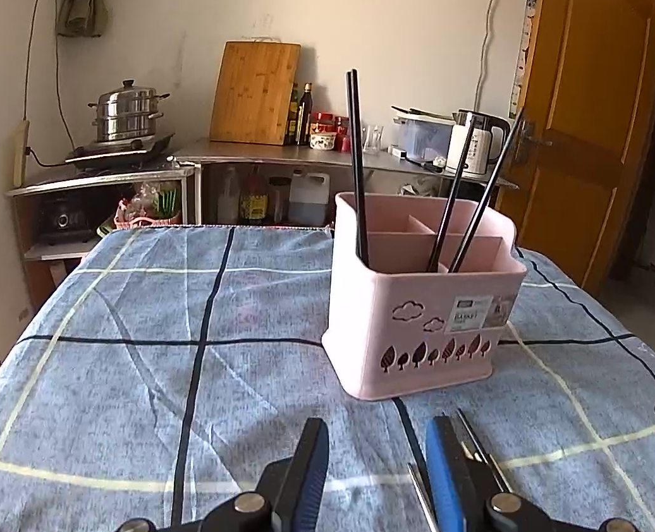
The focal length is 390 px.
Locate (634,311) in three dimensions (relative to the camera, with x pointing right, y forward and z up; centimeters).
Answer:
(214.9, 211.0, -23.4)

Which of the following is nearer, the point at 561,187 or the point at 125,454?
the point at 125,454

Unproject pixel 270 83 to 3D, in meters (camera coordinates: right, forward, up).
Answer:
(-0.242, 1.428, 0.733)

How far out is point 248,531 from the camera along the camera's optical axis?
63mm

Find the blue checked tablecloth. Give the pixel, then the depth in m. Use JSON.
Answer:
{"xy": [127, 399], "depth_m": 0.262}

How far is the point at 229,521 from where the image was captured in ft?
0.210

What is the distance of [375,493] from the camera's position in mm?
209

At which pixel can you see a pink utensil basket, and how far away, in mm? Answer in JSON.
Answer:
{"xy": [421, 324], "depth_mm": 278}

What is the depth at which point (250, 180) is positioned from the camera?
4.968 ft

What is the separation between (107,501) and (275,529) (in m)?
0.192

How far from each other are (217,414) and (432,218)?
0.807 ft

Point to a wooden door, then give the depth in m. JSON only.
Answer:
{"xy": [582, 96], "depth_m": 1.248}

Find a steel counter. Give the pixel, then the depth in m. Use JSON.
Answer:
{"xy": [253, 153], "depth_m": 1.277}

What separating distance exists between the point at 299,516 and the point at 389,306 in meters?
0.199

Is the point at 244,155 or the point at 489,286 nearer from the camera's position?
the point at 489,286

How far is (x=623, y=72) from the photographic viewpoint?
47.06 inches

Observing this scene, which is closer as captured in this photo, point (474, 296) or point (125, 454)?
point (125, 454)

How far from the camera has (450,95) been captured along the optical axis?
156.4cm

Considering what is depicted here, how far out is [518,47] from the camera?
1.482 metres

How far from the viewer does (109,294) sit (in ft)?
1.307

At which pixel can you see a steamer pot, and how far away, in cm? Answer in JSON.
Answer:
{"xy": [127, 112], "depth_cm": 114.5}

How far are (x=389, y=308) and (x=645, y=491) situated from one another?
26.0 centimetres

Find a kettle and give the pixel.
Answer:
(476,141)
